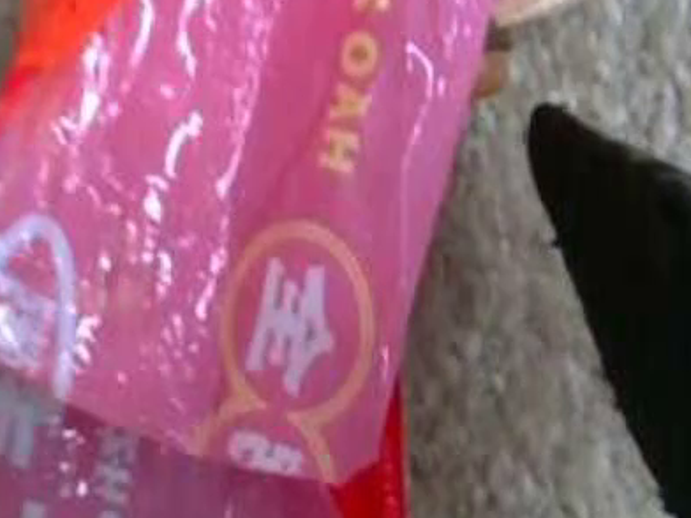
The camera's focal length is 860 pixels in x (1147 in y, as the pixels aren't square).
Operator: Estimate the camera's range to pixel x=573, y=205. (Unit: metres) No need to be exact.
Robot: 0.13 metres.
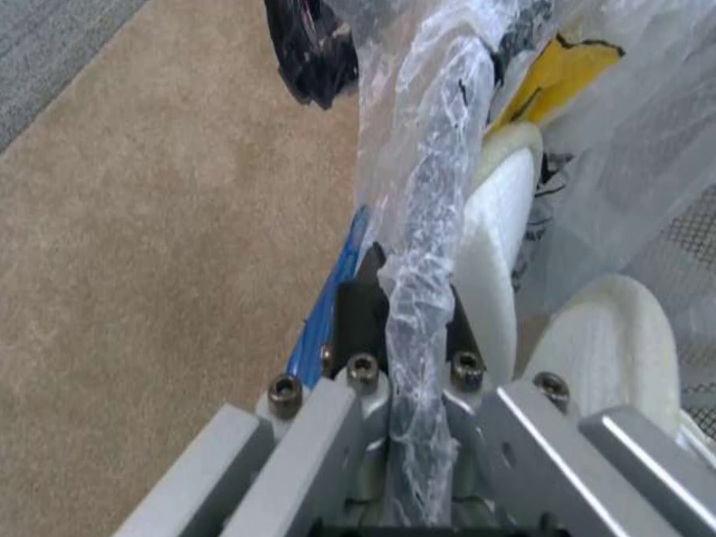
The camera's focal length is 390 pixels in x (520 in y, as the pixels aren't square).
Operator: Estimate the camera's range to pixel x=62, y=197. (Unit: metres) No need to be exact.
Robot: 0.44 metres.
